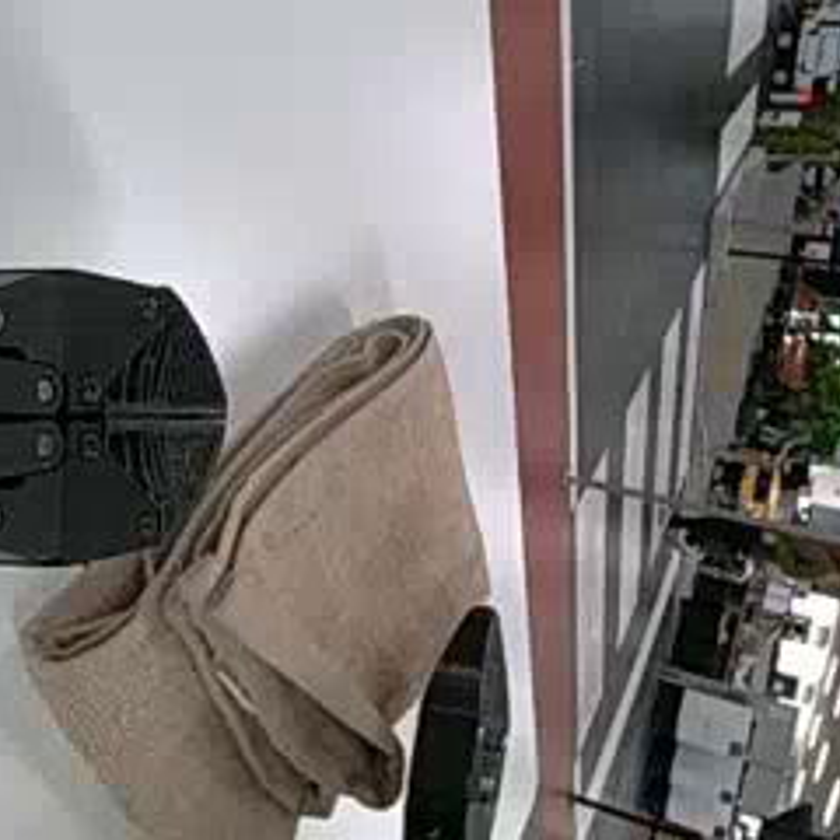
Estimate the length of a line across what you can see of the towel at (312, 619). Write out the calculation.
Actual size ≈ 19.7 cm
Edges: (117, 796), (465, 482)
Size in the image = √((465 − 117)² + (796 − 482)²) = 469 px
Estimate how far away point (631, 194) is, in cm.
399.7
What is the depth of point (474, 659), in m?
0.322
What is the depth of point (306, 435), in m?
0.296
